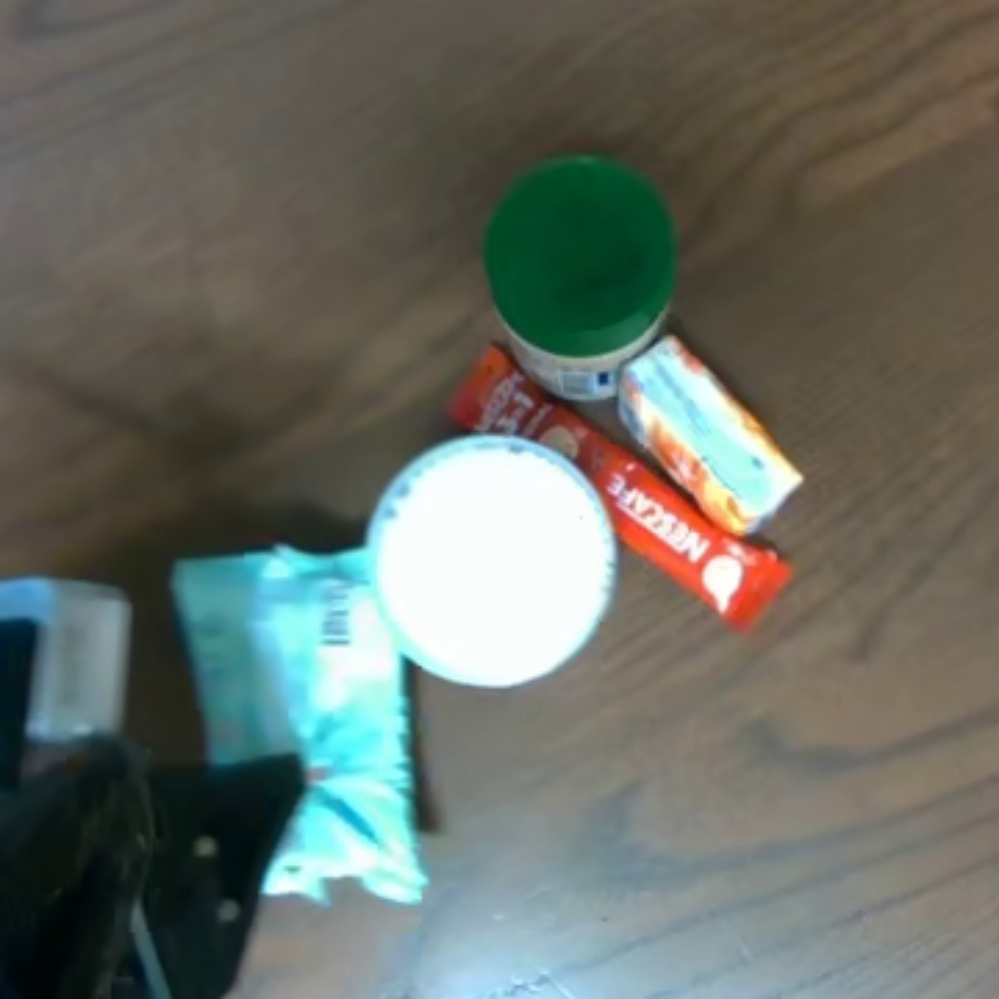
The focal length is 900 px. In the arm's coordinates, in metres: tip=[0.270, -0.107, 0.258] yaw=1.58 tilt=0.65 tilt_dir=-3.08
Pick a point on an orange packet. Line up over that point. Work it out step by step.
Orange packet: at (739, 573)
Spot straight below the gripper: (622, 734)
Error right in the picture ~ 0.046 m
Error up in the picture ~ 0.062 m
Picture right, in the arm's axes = (cos(yaw), sin(yaw)) = (cos(1.58), sin(1.58)) = (-0.009, 1.000)
Picture up, in the arm's axes = (-sin(yaw), cos(yaw)) = (-1.000, -0.009)
Move = error right * picture right + error up * picture up = 0.046 * (-0.009, 1.000) + 0.062 * (-1.000, -0.009) = (-0.062, 0.045) m
Target = tip + move = (0.270, -0.107) + (-0.062, 0.045) = (0.208, -0.062) m
Length of the move = sqrt((-0.062)**2 + 0.045**2) = 0.077 m
Lined up before the move (within 0.02 m)? 0.077 >= 0.02, so no
